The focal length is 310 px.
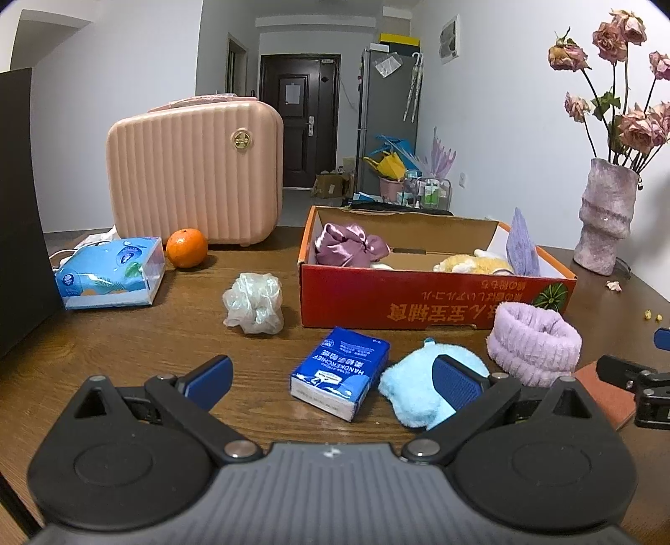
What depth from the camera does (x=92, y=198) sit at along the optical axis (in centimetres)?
243.5

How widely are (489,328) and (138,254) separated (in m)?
0.422

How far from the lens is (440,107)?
2041 millimetres

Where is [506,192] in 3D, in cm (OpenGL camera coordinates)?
(80.4, 40.9, -125.9)

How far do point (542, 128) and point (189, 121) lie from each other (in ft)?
4.007

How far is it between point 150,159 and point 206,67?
264.0cm

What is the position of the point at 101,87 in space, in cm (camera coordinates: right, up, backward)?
(-220.4, 183.3, -192.6)

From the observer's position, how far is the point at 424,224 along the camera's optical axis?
49.3cm

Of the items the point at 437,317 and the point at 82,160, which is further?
the point at 82,160

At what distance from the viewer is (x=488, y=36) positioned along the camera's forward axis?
1.151 m

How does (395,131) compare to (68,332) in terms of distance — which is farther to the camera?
(395,131)

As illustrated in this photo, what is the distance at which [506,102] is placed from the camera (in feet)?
3.780

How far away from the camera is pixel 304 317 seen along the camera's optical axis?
31.1cm

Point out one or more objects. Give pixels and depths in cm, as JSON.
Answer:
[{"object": "blue plush", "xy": [419, 388], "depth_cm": 20.5}]

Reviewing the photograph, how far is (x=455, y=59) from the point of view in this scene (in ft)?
5.354

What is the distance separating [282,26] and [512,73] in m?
3.912

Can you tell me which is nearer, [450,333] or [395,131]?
[450,333]

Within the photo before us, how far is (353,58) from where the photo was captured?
3726 millimetres
